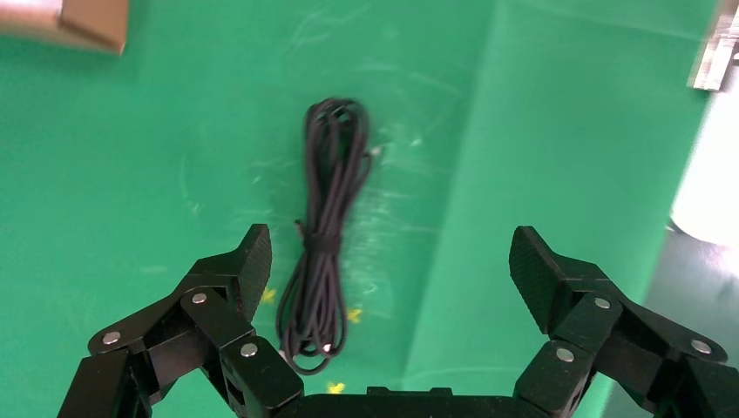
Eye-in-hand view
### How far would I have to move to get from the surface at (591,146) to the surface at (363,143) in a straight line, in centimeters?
That's roughly 14.7 centimeters.

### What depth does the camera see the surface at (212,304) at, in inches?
Roughly 4.0 inches.

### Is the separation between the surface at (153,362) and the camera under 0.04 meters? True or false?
false

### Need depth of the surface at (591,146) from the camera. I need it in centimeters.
Looks like 24.3 centimeters.

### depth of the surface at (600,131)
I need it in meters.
Its depth is about 0.242 meters.

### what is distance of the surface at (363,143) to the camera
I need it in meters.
Depth: 0.239 meters.

